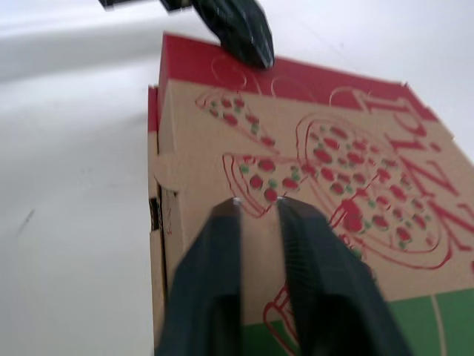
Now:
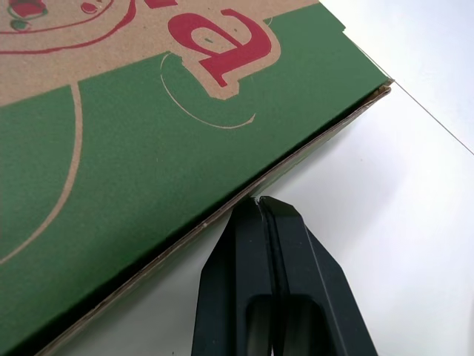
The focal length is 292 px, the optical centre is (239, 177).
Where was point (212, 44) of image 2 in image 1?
out of view
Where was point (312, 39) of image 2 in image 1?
out of view
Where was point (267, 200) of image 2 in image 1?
on the gripper
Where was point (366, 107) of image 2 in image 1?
out of view
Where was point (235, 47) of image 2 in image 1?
out of view
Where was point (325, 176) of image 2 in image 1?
out of view
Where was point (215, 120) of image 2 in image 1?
out of view
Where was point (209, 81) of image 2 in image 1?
out of view
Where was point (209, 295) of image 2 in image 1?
on the gripper
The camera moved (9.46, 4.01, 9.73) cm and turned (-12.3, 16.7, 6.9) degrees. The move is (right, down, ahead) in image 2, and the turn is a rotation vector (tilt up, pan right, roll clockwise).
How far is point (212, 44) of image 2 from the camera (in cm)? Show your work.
Match in image 1: out of view, so can't triangulate
Depth by eye ≈ 9.4 cm
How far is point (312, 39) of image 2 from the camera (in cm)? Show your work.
Match in image 1: out of view, so can't triangulate
Depth by eye ≈ 11.1 cm
